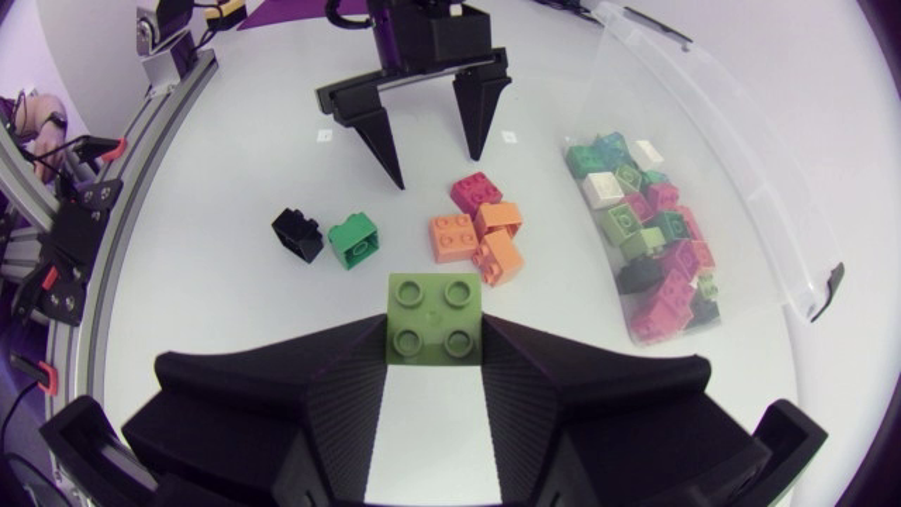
Question: Looking at the picture, what's the actual width of the orange brick @ (452, 233)?
Answer: 3.4 centimetres

Question: So how far away from us is the pink brick @ (473, 190) in this picture?
Answer: 26.6 centimetres

